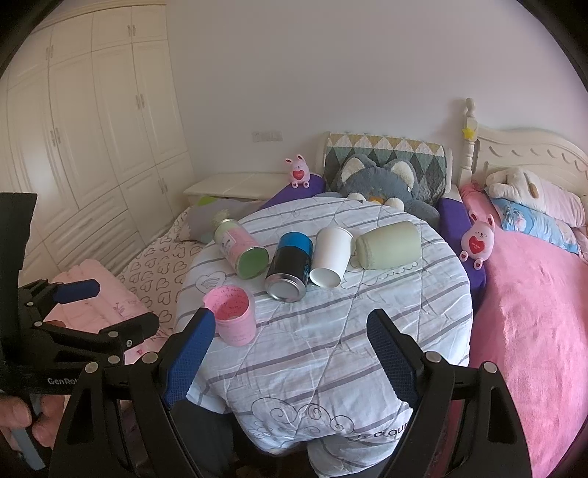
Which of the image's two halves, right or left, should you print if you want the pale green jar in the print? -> right
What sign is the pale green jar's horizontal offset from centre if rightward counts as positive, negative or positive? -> positive
